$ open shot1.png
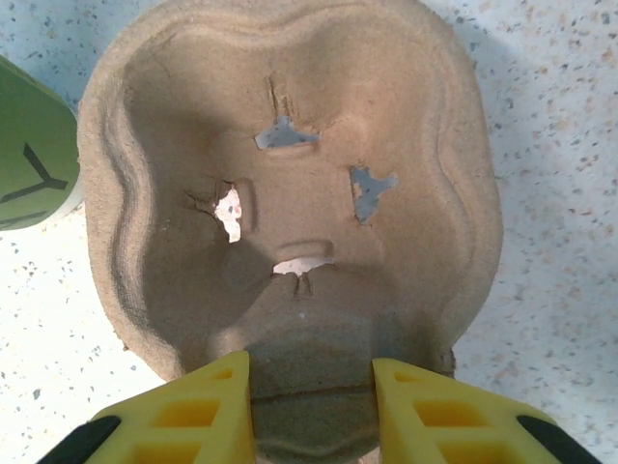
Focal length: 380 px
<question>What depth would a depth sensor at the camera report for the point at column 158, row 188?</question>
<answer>4 in</answer>
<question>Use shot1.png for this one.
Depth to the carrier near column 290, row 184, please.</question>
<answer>5 in</answer>
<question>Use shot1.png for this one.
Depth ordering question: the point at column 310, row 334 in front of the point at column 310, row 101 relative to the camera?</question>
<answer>yes</answer>
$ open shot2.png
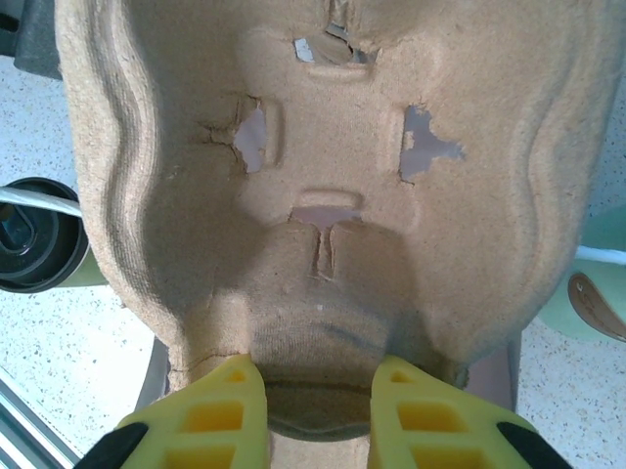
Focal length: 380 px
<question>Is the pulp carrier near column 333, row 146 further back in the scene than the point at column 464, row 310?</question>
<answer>yes</answer>
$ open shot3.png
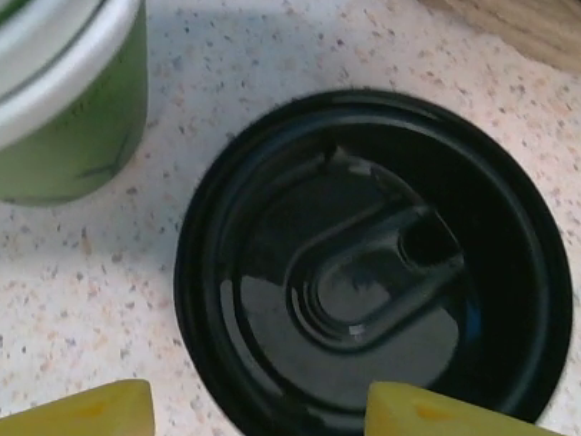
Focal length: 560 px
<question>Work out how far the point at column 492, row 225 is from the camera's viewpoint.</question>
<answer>6 in</answer>
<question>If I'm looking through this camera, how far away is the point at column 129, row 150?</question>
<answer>7 in</answer>
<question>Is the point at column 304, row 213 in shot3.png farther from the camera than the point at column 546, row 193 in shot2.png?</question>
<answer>yes</answer>
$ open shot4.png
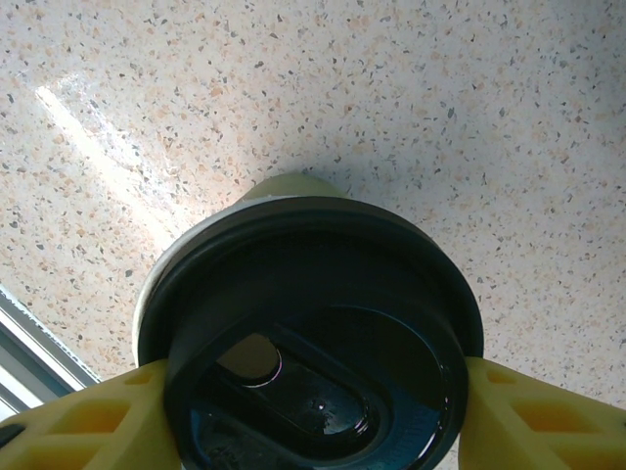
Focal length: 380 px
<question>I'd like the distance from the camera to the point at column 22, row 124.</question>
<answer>7 in</answer>
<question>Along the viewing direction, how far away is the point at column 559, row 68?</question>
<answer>7 in</answer>
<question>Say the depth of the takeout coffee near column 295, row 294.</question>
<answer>3 in</answer>
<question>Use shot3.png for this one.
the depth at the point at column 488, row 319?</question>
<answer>6 in</answer>
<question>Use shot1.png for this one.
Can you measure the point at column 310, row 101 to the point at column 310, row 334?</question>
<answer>3 in</answer>
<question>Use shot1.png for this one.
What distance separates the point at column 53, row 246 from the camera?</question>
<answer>7 in</answer>
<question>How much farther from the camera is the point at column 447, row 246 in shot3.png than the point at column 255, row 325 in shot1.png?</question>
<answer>2 in</answer>
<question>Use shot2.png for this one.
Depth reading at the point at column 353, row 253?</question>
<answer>4 in</answer>
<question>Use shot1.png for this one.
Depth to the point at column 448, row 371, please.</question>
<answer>4 in</answer>
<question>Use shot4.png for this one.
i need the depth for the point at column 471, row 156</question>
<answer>8 in</answer>
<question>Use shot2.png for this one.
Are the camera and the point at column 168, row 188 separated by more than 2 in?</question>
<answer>yes</answer>
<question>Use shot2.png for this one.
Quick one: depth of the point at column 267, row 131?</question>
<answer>4 in</answer>
